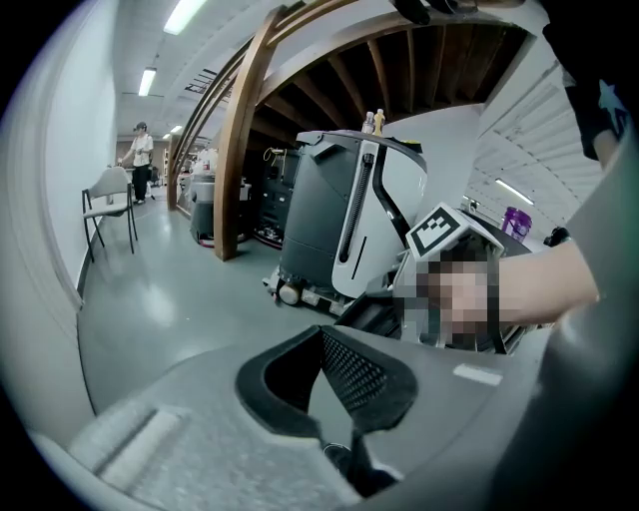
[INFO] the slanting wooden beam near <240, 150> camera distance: 89.2 centimetres
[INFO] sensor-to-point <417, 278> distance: 14.1 centimetres
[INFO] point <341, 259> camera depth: 75.9 centimetres
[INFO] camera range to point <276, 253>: 154.3 centimetres
